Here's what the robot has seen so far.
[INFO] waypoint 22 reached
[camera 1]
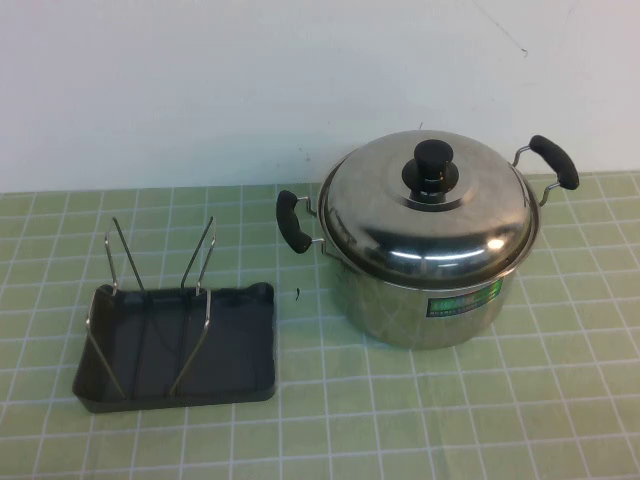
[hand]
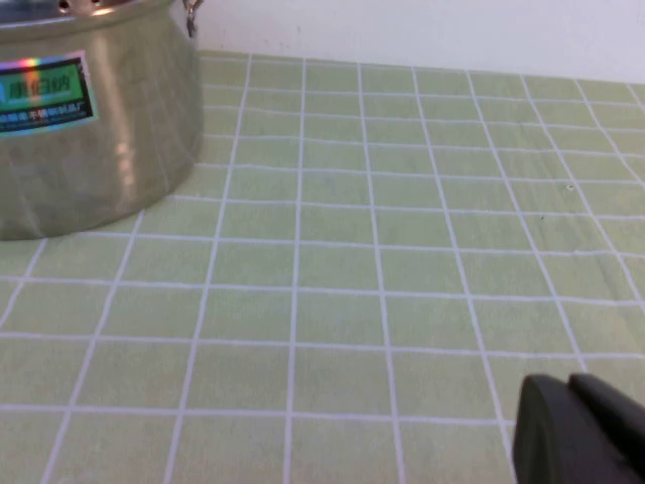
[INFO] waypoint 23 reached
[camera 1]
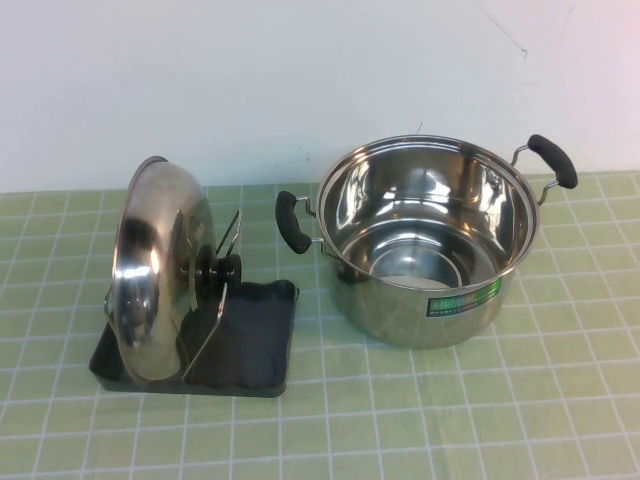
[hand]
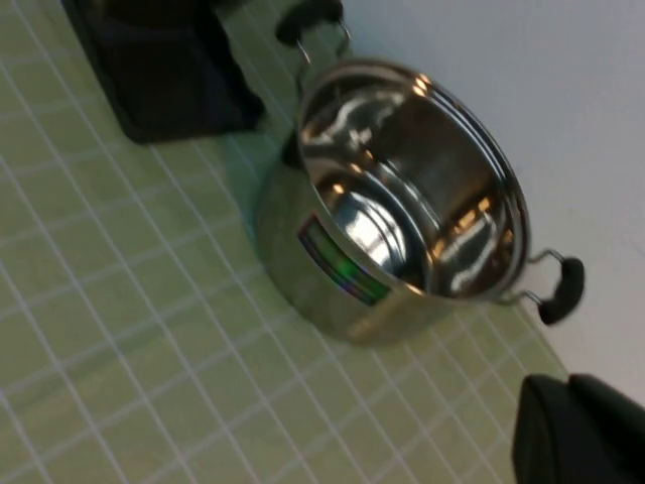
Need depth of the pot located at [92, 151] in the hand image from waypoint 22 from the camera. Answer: 32.7 cm
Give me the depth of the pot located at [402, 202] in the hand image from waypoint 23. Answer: 62.0 cm
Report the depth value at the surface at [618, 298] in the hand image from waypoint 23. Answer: 62.2 cm
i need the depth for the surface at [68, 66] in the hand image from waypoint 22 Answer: 29.2 cm
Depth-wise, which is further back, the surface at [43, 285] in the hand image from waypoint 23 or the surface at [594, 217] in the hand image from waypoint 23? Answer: The surface at [594, 217] in the hand image from waypoint 23
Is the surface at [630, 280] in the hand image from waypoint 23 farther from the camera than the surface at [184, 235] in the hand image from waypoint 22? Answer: Yes
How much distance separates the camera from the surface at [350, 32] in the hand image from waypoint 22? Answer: 53.5 cm
